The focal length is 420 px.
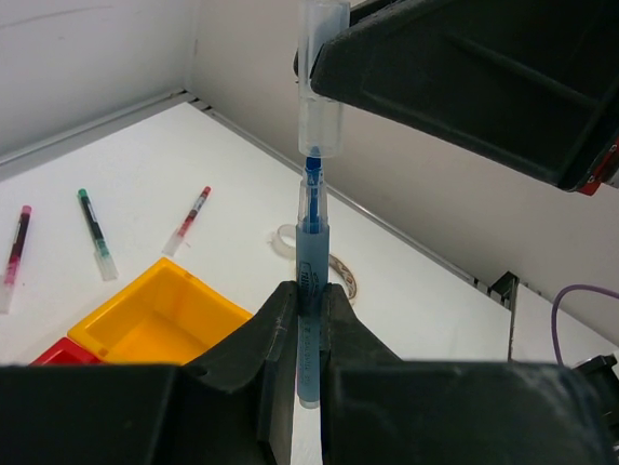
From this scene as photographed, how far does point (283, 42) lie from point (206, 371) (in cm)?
75.9

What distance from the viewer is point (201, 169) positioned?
26.38 inches

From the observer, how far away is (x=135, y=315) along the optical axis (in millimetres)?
431

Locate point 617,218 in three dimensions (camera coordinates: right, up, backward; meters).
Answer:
(0.500, 0.022, -0.660)

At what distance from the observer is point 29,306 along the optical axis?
428mm

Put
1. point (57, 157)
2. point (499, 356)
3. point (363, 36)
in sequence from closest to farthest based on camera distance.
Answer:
point (363, 36), point (57, 157), point (499, 356)

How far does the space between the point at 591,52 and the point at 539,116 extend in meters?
0.019

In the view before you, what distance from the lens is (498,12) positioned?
0.332 ft

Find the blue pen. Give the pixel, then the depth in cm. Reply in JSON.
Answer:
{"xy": [312, 235], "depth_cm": 13.0}

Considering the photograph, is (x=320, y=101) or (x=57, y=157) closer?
(x=320, y=101)

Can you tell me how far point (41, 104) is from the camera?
59.8cm

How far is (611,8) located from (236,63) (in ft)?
2.539

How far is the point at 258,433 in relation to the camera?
0.063m

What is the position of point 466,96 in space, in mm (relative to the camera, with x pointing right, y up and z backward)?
(41, 36, -110)

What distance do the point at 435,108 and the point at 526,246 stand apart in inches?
29.06

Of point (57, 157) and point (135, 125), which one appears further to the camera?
point (135, 125)

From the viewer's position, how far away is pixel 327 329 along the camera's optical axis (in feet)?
0.323

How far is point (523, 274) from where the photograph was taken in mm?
781
